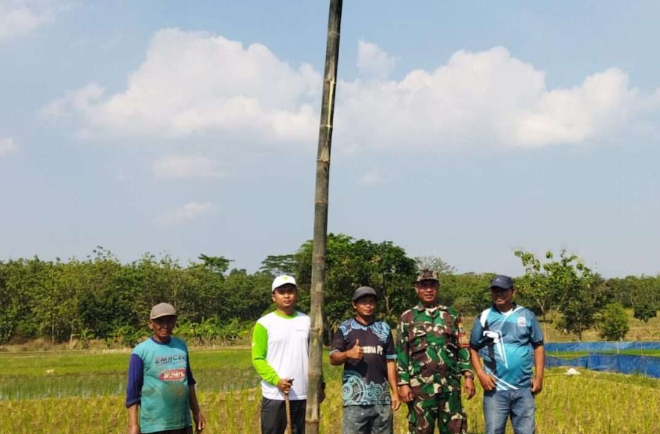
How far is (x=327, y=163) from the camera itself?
5.51 metres

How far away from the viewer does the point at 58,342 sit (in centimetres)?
6028

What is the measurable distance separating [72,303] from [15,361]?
68.3 feet

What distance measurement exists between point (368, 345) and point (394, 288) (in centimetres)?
3674

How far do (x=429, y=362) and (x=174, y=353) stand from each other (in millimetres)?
2041

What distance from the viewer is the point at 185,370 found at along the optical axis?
16.3 ft

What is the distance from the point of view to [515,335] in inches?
210

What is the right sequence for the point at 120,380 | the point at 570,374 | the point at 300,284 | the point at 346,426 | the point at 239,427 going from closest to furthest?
the point at 346,426 → the point at 239,427 → the point at 570,374 → the point at 120,380 → the point at 300,284

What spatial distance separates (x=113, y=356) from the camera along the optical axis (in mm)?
41532

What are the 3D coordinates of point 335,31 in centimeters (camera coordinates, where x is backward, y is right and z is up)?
(-563, 6, 166)

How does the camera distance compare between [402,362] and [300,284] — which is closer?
[402,362]

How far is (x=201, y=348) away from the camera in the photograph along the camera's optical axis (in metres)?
49.6

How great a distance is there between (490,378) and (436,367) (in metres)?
0.55

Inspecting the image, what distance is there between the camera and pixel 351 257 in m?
40.1

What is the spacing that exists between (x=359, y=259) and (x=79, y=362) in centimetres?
1689

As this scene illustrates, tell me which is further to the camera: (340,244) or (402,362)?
(340,244)

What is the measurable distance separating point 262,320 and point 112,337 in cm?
5484

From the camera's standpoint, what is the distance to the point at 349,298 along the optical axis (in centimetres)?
4191

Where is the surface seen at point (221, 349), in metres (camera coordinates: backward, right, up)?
(-47.44, -7.87, -9.74)

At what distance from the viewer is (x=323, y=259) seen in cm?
529

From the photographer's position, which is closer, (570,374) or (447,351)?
(447,351)

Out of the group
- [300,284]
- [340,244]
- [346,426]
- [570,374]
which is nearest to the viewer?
[346,426]

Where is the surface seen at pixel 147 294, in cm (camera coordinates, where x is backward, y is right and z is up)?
(-6087, -1694, -729)
